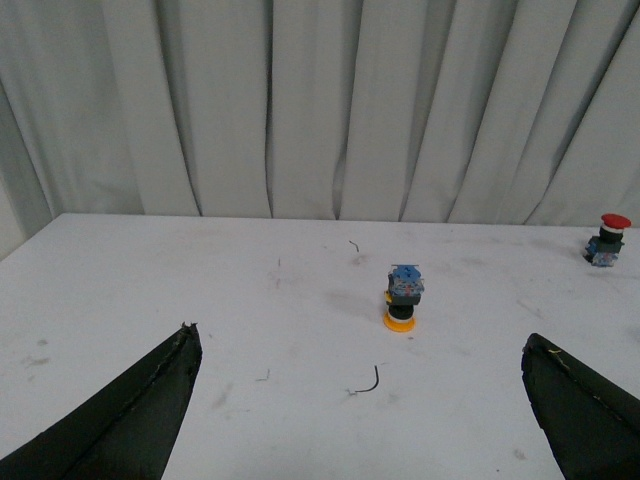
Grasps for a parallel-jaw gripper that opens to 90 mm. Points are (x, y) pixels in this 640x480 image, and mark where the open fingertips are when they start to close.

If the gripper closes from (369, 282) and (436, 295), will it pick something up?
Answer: Yes

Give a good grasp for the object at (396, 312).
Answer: [[380, 294], [426, 297]]

